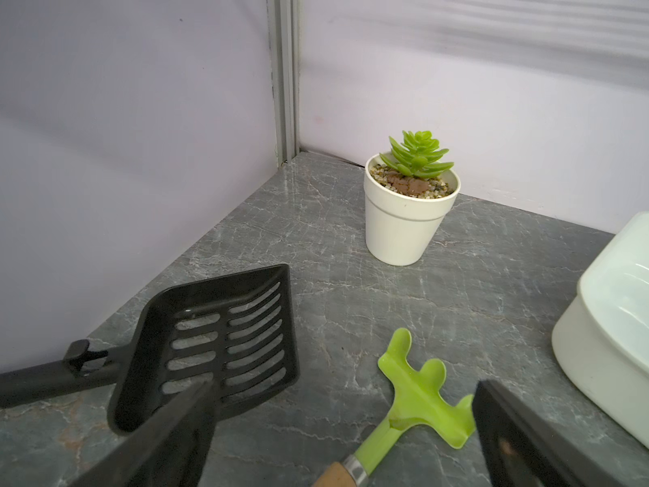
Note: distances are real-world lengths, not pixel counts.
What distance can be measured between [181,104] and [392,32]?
0.289 meters

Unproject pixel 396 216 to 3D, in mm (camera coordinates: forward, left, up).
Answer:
(250, -68, 23)

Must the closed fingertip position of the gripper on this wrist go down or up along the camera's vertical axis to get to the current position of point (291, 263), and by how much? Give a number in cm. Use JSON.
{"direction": "up", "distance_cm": 2.9}

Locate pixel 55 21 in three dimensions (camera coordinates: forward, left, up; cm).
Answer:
(19.1, 17.8, 13.8)

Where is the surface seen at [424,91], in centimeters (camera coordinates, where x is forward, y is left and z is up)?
(39.0, -14.8, 20.9)

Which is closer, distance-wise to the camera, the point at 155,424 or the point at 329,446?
the point at 155,424

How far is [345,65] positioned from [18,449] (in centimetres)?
49.5

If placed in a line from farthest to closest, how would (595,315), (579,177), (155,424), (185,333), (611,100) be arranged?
(579,177) → (611,100) → (185,333) → (595,315) → (155,424)

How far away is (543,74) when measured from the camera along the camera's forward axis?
1.057 ft

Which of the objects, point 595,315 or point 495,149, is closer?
point 595,315

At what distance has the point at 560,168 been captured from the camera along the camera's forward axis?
0.365 meters

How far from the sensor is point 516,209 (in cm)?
39.0

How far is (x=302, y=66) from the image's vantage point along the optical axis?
1.452ft

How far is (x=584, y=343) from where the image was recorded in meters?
0.187

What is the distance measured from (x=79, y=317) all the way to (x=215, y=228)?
142 mm

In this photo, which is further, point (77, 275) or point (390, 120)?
point (390, 120)

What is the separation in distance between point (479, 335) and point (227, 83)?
37.8 centimetres

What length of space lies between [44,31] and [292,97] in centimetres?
31.4

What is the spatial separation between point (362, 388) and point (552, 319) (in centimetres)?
20.2

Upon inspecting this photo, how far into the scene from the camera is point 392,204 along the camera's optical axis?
243mm

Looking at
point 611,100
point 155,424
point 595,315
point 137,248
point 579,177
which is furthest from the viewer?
point 579,177

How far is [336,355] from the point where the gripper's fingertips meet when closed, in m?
0.134

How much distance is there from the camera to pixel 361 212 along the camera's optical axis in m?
0.369

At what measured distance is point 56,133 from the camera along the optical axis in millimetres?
205

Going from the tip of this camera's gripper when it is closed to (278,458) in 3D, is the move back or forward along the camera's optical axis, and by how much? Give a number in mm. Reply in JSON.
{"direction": "forward", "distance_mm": 78}

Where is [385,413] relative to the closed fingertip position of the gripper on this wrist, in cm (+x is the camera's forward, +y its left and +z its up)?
(9.8, -3.8, -6.4)

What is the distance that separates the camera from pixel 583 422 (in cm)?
18.8
